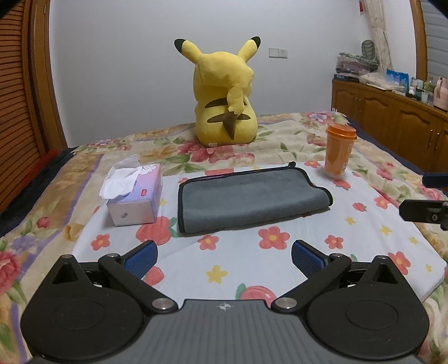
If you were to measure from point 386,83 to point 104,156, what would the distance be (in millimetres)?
1872

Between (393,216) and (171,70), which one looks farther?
(171,70)

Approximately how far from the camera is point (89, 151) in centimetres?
73.8

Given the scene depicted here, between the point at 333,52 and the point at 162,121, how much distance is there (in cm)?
173.8

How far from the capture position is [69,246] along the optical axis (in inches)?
13.06

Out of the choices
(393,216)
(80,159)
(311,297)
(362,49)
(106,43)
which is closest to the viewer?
(311,297)

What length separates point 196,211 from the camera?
0.374 meters

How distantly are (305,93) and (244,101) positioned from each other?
1.315 meters

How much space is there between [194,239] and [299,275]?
17.8 cm

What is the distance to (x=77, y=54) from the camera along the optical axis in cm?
109.4

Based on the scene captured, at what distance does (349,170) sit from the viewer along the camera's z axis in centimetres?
54.1

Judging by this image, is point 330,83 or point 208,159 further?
point 330,83

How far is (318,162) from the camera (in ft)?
1.924

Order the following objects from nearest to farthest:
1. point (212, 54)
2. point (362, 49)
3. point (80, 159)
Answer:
point (212, 54) < point (80, 159) < point (362, 49)

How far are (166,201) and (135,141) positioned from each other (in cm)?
55.9

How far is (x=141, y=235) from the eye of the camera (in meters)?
0.353

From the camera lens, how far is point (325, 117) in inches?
39.54

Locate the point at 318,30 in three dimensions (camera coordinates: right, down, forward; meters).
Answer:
(0.850, -1.517, 1.336)

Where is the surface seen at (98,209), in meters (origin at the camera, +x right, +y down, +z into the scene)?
(-0.301, 0.034, 0.423)

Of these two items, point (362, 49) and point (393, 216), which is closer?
point (393, 216)

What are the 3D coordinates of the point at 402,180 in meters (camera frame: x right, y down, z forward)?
(0.588, -0.047, 0.512)

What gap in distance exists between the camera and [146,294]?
0.065m

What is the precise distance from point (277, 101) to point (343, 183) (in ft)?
4.815
